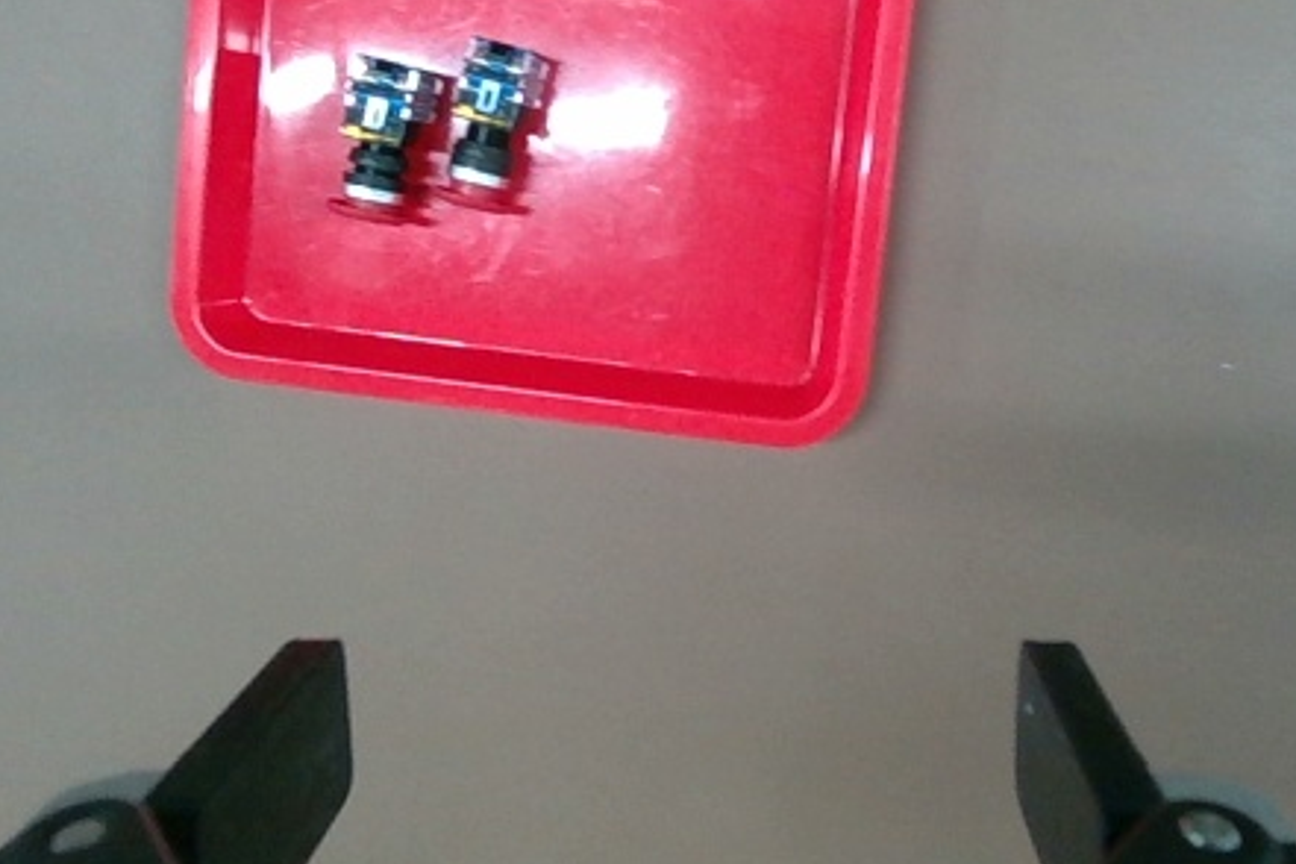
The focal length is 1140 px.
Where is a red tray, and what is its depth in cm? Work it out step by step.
Pixel: (677, 280)
Endpoints: (186, 85), (892, 167)
Size in pixels = sqrt((892 - 186)^2 + (167 - 85)^2) = 711 px
True size: about 33.3 cm
Distance from the camera = focal length * true size / size in pixels = 1140 * 33.3 / 711 = 53.4 cm
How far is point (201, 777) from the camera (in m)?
0.117
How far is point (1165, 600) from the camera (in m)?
0.562
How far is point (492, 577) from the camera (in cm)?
57.6
